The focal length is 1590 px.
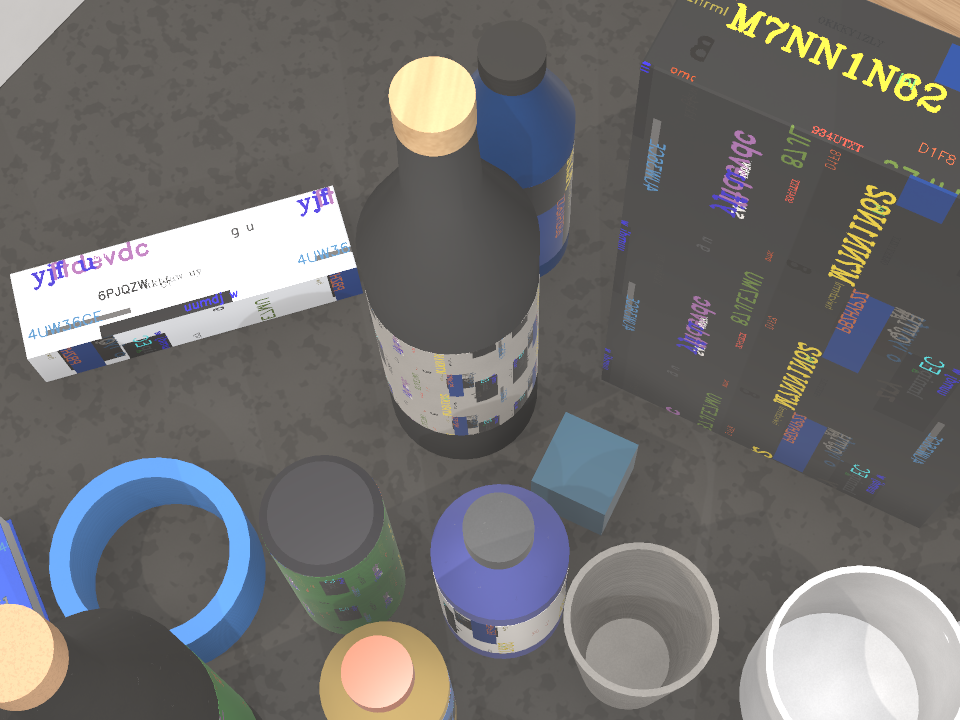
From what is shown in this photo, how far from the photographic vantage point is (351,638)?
2.279ft

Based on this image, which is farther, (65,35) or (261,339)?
(65,35)

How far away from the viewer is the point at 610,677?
770 mm

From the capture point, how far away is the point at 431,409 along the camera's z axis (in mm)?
748

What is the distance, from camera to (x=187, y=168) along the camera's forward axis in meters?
0.88

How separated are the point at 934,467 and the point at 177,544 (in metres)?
0.37

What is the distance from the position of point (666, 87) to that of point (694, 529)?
1.032 ft

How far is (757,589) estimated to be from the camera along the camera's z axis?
787 millimetres

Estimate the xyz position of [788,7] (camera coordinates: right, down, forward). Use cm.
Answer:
(10.5, -12.0, 54.2)

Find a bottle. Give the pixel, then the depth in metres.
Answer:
(386, 676), 0.659 metres

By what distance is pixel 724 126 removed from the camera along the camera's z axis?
0.55 m

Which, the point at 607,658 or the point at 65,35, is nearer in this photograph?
the point at 607,658

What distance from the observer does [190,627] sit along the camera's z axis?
2.426 feet

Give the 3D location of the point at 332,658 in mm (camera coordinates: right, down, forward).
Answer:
(-64, 130, 693)

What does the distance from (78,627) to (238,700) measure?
0.14 m

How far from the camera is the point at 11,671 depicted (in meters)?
0.48

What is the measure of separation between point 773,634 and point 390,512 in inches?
8.37

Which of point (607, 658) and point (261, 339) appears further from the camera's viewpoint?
point (261, 339)
